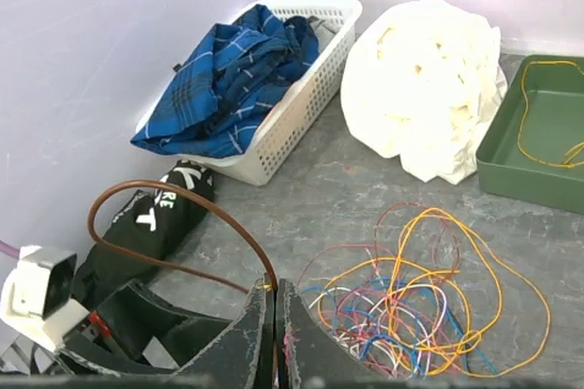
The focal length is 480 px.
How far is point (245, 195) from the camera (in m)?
0.73
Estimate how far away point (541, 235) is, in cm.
52.2
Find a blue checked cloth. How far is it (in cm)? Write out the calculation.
Pixel: (245, 64)
Endpoints: (189, 58), (264, 116)
Apparent size = √((264 − 189)² + (116 − 58)²) = 95 px
Actual size ≈ 12.6 cm
Depth = focal length × actual size / apparent size = 480 × 12.6 / 95 = 63.7 cm
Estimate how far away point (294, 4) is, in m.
0.80
